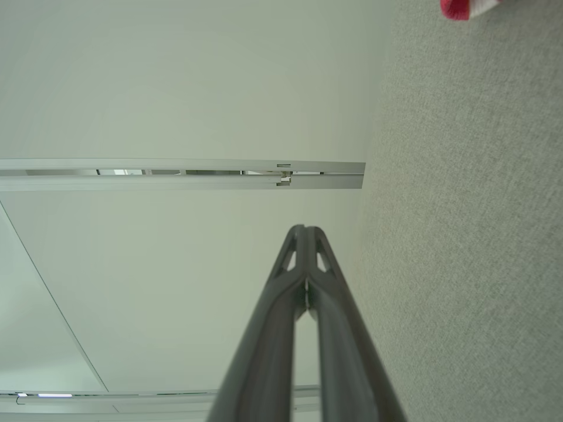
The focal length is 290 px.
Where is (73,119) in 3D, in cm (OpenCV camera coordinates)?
(-35.7, -15.8, 50.7)

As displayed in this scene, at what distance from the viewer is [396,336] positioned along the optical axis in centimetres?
29.8

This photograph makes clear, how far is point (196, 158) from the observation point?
0.505 m

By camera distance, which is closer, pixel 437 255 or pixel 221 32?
pixel 437 255

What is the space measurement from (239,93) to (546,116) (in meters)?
0.420

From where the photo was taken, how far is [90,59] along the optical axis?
46.7 centimetres

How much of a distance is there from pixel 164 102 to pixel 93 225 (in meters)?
0.322

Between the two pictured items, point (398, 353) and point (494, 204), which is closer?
point (494, 204)

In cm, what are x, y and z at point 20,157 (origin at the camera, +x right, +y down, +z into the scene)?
(-48.6, -10.0, 54.8)

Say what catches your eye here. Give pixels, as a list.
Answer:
- garment (464,7)

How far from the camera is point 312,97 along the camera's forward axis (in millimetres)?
494

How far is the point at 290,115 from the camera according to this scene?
1.606ft

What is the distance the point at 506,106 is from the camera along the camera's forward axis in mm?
152

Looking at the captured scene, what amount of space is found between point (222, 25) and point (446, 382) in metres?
0.534

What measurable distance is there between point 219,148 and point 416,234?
13.97 inches

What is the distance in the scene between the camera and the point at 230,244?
0.606 m

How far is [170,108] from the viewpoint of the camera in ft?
1.567

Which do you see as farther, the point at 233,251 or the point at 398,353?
the point at 233,251
